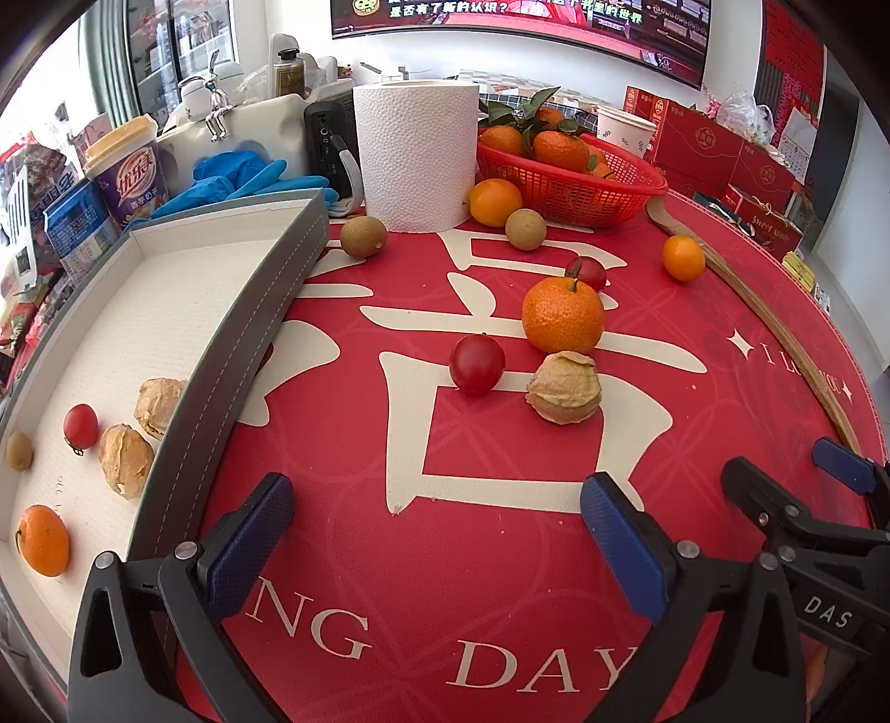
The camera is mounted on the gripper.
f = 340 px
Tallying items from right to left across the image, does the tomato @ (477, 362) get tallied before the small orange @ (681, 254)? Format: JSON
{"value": "no"}
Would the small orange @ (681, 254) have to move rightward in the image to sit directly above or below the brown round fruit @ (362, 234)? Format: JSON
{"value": "no"}
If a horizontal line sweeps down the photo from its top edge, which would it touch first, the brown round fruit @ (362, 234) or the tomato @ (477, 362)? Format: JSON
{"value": "the brown round fruit"}
